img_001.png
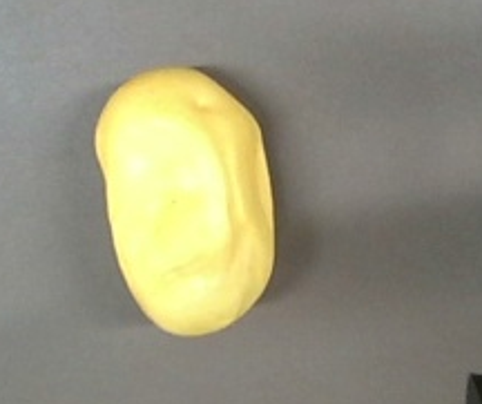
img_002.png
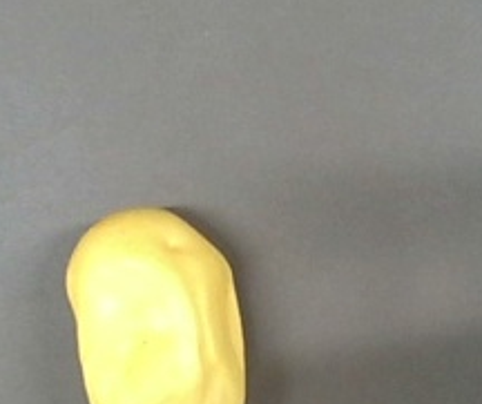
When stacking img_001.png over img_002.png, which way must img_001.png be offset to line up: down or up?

down

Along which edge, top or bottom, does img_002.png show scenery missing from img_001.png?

top

